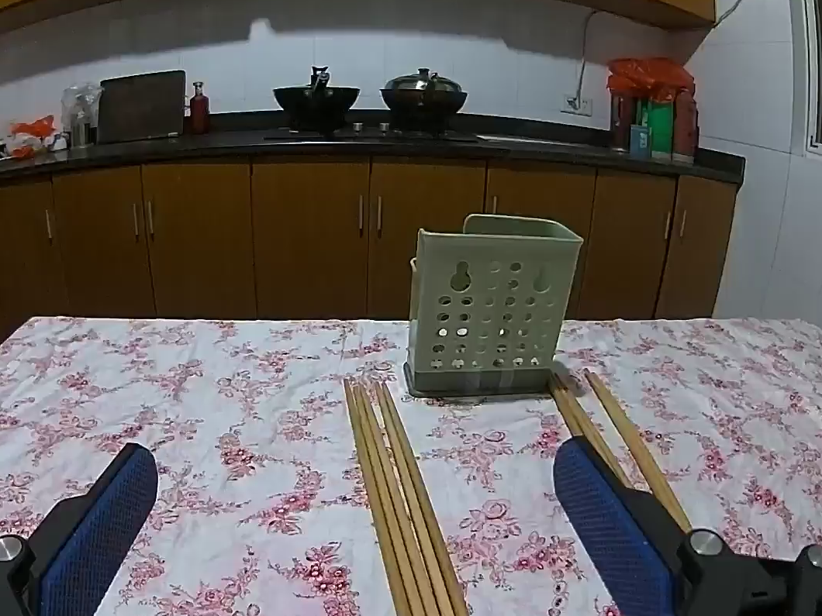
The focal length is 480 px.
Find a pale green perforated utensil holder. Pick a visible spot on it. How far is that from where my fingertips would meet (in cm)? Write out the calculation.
Where the fingertips would meet: at (355, 431), depth ≈ 13.1 cm
Pale green perforated utensil holder: at (488, 298), depth ≈ 37.3 cm
Forward = object depth − fingertip depth = 37.3 − 13.1 = 24.2 cm
Right of the fingertips ≈ 10.6 cm
Down from the fingertips ≈ -4.2 cm
Straight-line distance = √(forward² + right² + down²) = √(24.2² + 10.6² + (-4.2)²) = 26.8 cm
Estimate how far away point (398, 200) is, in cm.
152.0
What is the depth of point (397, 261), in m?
1.60
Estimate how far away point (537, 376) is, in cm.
40.7
